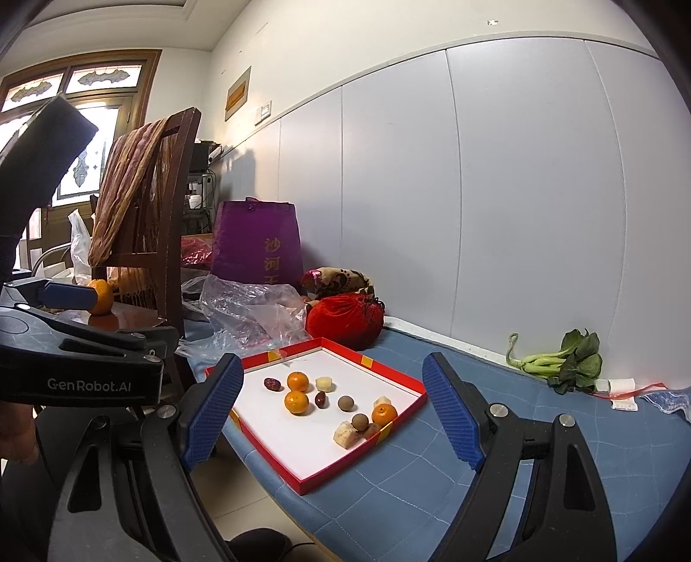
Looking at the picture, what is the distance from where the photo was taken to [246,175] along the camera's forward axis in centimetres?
132.6

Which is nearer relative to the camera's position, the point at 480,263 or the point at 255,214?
the point at 480,263

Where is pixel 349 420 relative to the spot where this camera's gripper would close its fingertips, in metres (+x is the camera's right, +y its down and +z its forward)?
(0.023, 0.157, 0.211)

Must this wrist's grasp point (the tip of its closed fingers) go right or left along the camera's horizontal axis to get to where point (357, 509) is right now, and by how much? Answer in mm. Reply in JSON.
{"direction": "right", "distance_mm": 24}

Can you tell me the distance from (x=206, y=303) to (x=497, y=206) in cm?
66.5

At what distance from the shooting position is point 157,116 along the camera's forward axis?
6.089 feet

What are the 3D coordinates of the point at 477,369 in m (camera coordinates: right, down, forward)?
(0.293, 0.172, 0.458)

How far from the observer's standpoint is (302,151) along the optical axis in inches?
36.84

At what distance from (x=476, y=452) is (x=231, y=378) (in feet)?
0.332

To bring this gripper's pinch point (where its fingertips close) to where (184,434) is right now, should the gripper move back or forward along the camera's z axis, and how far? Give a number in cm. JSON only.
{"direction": "back", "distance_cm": 6.2}

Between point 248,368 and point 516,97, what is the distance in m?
0.791

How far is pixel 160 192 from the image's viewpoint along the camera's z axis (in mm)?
562

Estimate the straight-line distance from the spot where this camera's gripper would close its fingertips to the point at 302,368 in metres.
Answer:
0.380

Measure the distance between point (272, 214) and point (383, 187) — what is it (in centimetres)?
31.1

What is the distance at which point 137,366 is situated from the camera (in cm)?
7.5

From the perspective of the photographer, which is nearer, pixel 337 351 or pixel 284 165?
pixel 337 351

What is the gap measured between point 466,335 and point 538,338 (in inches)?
7.14

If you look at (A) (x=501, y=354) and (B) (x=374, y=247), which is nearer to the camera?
(A) (x=501, y=354)

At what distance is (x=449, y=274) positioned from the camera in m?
0.589

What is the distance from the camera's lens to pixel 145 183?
50.7 cm

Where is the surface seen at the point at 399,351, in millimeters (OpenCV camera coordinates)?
(148, 148, 554)

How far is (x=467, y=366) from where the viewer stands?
47.3 cm

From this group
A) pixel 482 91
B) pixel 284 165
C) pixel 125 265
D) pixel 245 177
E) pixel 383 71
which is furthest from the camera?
pixel 245 177

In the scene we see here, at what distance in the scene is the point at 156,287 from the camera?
18.92 inches

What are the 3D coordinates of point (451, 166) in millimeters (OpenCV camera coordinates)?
(280, -274, 535)

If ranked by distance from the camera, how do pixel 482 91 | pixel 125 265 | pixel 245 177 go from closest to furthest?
pixel 482 91
pixel 125 265
pixel 245 177

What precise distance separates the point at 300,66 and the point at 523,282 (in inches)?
46.29
